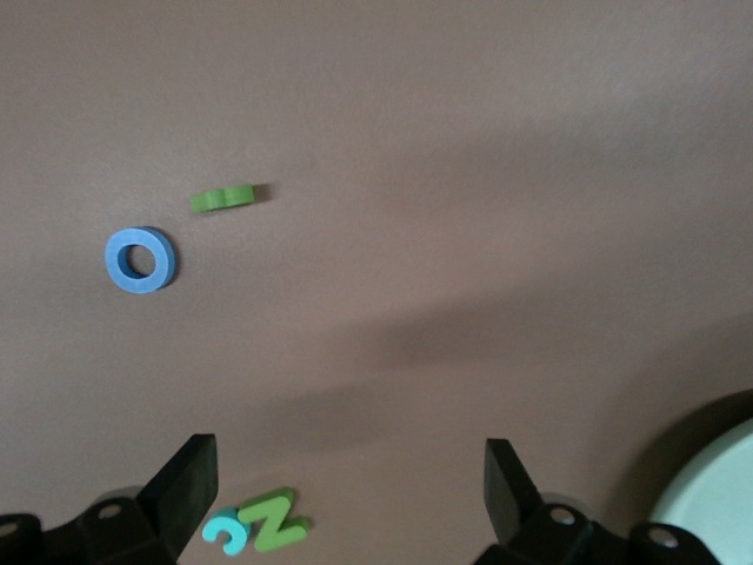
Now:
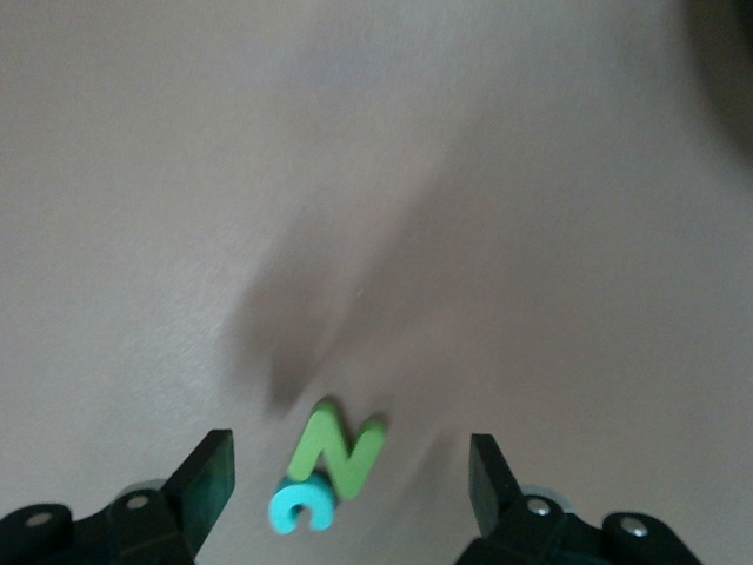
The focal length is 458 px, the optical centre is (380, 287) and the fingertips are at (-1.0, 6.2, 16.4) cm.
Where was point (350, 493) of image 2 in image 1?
[260, 548]
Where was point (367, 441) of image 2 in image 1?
[295, 531]
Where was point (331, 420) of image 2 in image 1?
[288, 506]
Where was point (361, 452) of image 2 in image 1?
[286, 534]
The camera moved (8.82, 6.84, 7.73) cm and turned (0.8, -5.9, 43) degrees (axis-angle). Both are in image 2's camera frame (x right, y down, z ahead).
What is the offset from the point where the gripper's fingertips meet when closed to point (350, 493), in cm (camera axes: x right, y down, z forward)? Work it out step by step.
Same point in image 1: (260, 548)
Lens distortion: small
Corrected for the turn = (260, 548) rotated by (-0.8, 5.9, -43) degrees = (517, 551)
Disparity in x = 517 - 350 = 167 px
Pixels from centre = 517 - 380 = 137 px
Depth = (focal length * move right - pixels from centre * move ahead) / disparity = (458 * 8.82 - 137 * 7.73) / 167 = (4039.56 - 1059.01) / 167 = 2980.55 / 167 = 17.8 cm
Right of the camera = (x - centre x) * depth / focal length = (350 - 380) * 17.8 / 458 = -1.2 cm
Down from the camera = (y - centre y) * depth / focal length = (493 - 287) * 17.8 / 458 = 8.0 cm
From the fingertips = (right, down, depth) - fingertips = (-1.2, 8.0, 17.8) - (-1.0, 6.2, 16.4) = (-0.2, 1.8, 1.4) cm
If I closed now, would that point be between the fingertips? no
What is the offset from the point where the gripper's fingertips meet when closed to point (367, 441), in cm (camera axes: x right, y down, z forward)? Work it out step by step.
Same point in image 1: (295, 531)
Lens distortion: small
Corrected for the turn = (295, 531) rotated by (-0.8, 5.9, -43) degrees = (532, 516)
Disparity in x = 532 - 367 = 165 px
Pixels from centre = 532 - 380 = 152 px
Depth = (focal length * move right - pixels from centre * move ahead) / disparity = (458 * 8.82 - 152 * 7.73) / 165 = (4039.56 - 1174.96) / 165 = 2864.6 / 165 = 17.4 cm
Right of the camera = (x - centre x) * depth / focal length = (367 - 380) * 17.4 / 458 = -0.5 cm
Down from the camera = (y - centre y) * depth / focal length = (441 - 287) * 17.4 / 458 = 5.9 cm
From the fingertips = (right, down, depth) - fingertips = (-0.5, 5.9, 17.4) - (-1.0, 6.2, 16.4) = (0.5, -0.3, 1.0) cm
If I closed now, would that point be between the fingertips? maybe
